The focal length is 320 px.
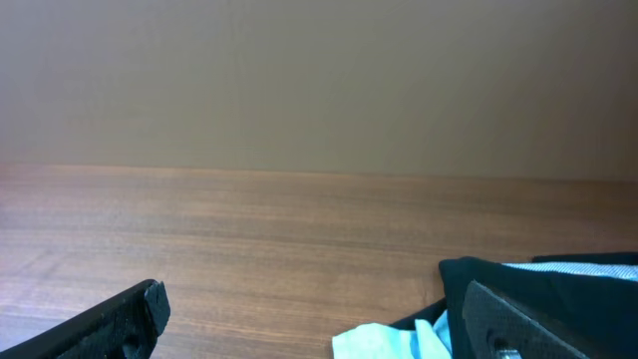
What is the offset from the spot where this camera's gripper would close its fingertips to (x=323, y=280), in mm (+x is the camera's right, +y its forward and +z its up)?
(9, 269, -80)

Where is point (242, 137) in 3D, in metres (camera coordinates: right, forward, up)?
(-0.139, 0.615, 0.078)

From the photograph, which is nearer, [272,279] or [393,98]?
[272,279]

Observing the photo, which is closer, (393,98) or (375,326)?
(375,326)

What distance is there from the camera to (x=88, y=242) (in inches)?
17.16

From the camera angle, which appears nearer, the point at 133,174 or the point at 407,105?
the point at 407,105

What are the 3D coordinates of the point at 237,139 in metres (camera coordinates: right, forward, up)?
(-0.150, 0.619, 0.075)

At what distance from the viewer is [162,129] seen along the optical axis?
2.064ft

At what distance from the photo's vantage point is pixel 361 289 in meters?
0.350

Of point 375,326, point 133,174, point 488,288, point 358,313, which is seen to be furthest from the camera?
point 133,174

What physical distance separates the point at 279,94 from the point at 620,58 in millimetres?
521

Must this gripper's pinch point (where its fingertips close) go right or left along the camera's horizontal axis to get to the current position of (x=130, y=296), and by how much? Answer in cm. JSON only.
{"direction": "left", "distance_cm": 4.5}

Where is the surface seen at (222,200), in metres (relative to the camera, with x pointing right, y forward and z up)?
(-0.155, 0.536, -0.038)

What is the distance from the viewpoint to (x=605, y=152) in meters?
0.541

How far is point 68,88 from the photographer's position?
61.4 cm

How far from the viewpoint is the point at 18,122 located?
26.23 inches

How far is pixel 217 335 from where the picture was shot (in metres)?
0.300

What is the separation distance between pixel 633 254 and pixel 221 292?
1.550 feet

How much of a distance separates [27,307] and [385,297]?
375 millimetres

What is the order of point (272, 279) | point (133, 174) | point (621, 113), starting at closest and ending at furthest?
point (272, 279) → point (621, 113) → point (133, 174)

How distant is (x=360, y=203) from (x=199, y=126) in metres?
0.339

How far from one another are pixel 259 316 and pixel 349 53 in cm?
40.6

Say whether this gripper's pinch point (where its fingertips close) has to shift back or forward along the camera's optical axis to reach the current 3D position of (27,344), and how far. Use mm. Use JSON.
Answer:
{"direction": "back", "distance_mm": 37}

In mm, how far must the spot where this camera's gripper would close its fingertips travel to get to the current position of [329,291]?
268

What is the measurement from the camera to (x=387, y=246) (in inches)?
16.39

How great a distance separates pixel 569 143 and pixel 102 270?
72.4 centimetres

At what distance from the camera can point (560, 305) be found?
0.969ft
